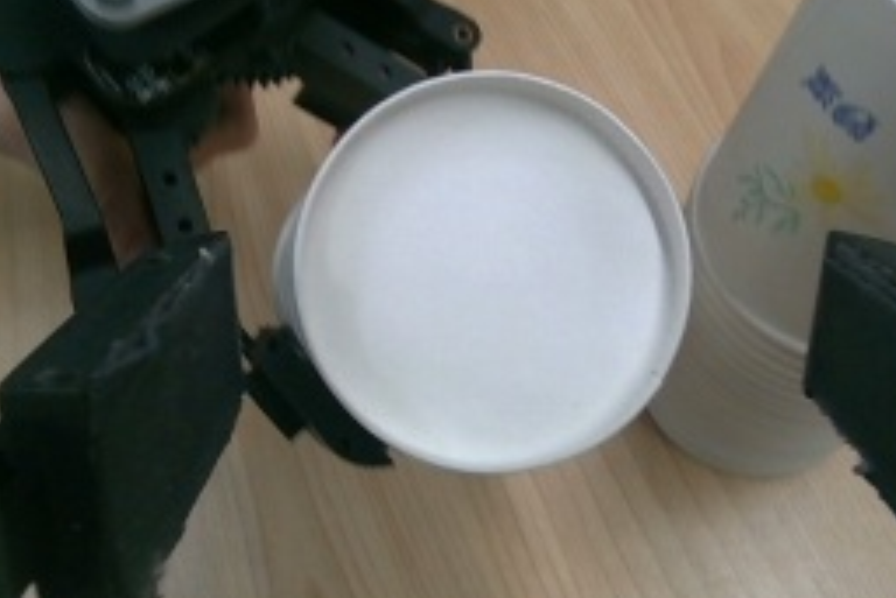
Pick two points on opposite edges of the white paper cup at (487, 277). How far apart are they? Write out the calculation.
Real size ≈ 6.5 cm
Edges: (351, 414), (631, 134)
Size in the image = sqrt((631 - 351)^2 + (414 - 134)^2) = 396 px
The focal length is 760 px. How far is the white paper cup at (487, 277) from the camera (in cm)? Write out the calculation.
Depth = focal length * real size / size in the image = 760 * 6.5 / 396 = 12.5 cm
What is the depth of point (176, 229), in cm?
15.8
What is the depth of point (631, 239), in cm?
12.9
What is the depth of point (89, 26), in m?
0.143
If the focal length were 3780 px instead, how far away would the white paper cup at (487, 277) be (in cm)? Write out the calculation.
Depth = focal length * real size / size in the image = 3780 * 6.5 / 396 = 62.0 cm
